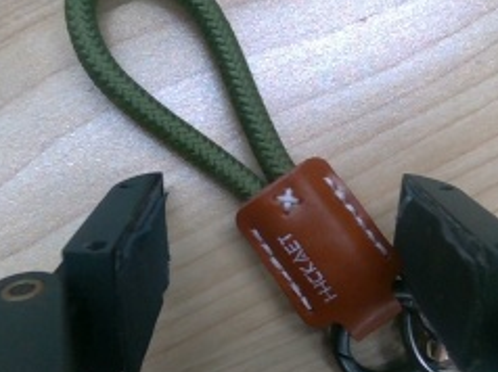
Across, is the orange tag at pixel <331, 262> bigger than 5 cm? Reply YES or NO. NO.
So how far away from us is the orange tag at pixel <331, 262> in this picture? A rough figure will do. Close to 10 cm.
